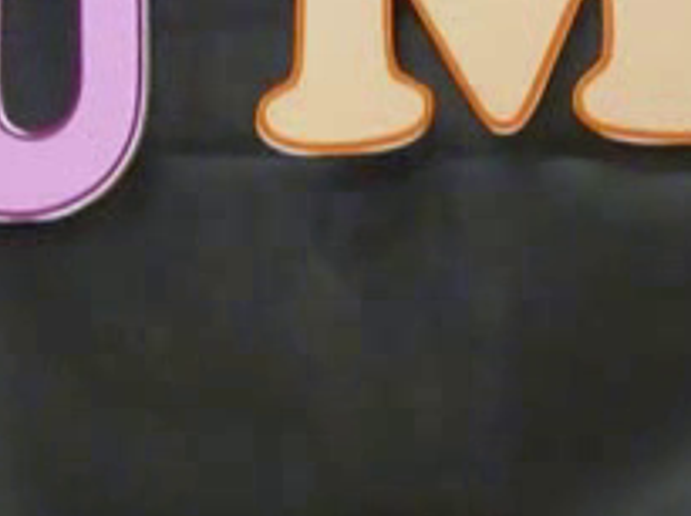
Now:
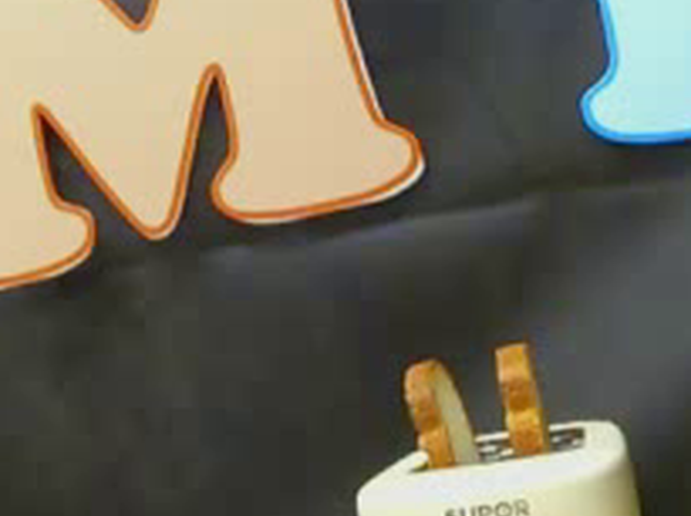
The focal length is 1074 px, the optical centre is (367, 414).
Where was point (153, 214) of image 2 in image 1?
[503, 106]
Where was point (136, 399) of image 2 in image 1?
[435, 303]
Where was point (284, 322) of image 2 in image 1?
[621, 251]
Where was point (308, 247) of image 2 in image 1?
[661, 177]
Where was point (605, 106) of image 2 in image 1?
out of view
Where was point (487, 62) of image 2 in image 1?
out of view
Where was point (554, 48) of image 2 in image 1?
out of view
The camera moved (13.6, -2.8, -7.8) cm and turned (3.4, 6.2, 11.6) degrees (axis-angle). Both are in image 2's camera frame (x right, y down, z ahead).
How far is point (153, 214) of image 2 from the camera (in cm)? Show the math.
In image 1: (503, 106)
Lens distortion: too large to triangulate
Depth ≈ 80.4 cm
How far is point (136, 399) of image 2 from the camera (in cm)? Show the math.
In image 1: (435, 303)
Lens distortion: too large to triangulate
Depth ≈ 82.3 cm
